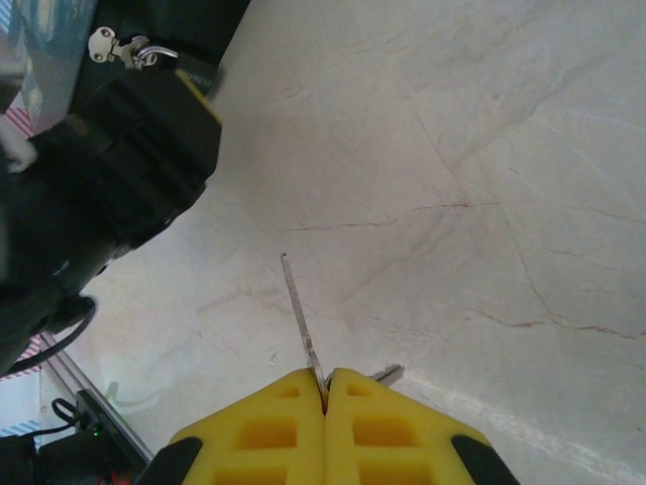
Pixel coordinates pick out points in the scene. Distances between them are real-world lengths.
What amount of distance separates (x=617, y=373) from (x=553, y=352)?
0.02 meters

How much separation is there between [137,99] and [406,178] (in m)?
0.13

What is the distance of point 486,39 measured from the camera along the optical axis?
0.16 metres

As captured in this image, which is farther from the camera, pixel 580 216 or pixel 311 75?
pixel 311 75

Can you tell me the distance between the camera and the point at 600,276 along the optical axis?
0.455ft

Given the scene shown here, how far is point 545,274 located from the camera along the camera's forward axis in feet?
0.49

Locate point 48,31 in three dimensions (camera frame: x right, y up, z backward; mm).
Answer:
(-186, 147, -272)

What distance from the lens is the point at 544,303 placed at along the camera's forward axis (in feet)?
0.49

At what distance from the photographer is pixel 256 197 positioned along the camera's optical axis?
0.26 metres

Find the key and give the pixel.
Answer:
(300, 318)

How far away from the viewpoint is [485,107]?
0.16 m

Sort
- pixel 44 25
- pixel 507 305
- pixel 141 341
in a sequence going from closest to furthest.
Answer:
pixel 507 305, pixel 44 25, pixel 141 341

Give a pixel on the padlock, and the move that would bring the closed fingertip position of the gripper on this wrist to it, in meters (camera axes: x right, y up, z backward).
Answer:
(131,49), offset (-0.116, 0.155, -0.149)

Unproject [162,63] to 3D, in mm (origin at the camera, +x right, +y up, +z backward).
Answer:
(-100, 116, -253)

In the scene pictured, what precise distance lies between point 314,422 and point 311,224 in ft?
0.55

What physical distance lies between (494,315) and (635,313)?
4.7 cm

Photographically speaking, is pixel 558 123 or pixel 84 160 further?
pixel 84 160

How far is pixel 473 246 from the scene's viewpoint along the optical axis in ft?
0.55

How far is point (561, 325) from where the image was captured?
147 mm
